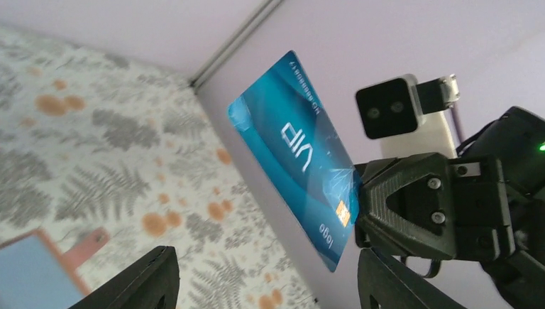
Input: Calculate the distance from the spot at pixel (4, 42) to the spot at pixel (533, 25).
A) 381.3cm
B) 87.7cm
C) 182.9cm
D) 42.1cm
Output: B
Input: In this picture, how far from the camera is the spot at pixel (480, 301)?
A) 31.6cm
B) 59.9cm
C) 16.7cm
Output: B
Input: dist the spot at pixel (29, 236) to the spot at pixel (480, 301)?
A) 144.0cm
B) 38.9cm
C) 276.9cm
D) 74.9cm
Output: D
